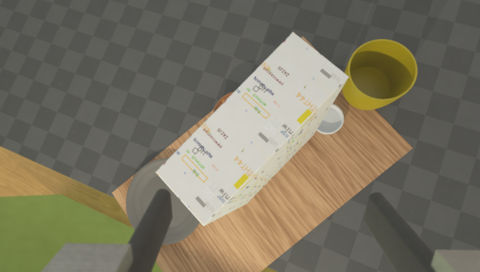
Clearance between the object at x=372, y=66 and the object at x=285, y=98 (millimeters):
72
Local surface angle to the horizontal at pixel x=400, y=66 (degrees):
86
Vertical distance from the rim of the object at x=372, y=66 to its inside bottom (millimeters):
73
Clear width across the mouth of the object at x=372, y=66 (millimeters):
85
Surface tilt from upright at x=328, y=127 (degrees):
90
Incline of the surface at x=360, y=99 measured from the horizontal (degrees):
87
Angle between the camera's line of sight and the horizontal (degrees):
77
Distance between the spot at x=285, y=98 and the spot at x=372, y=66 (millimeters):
316
